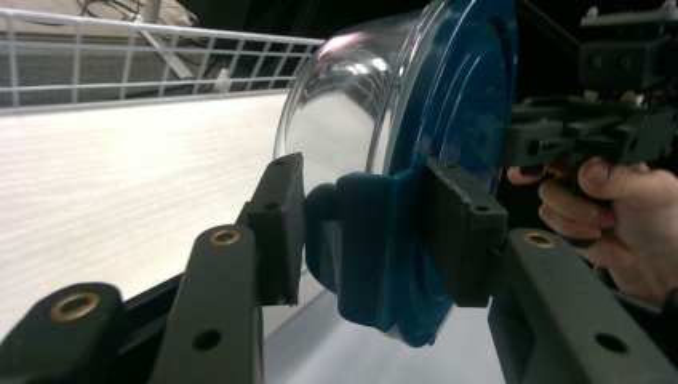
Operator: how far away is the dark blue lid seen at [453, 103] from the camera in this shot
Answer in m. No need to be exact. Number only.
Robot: 0.13
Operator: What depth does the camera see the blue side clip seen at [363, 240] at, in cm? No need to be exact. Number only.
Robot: 11
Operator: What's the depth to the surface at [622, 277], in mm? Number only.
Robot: 248
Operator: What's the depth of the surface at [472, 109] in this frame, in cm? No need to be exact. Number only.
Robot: 16
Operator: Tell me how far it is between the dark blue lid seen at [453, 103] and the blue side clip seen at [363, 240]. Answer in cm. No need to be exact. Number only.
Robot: 7
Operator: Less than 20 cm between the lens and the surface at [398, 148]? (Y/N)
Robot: Y
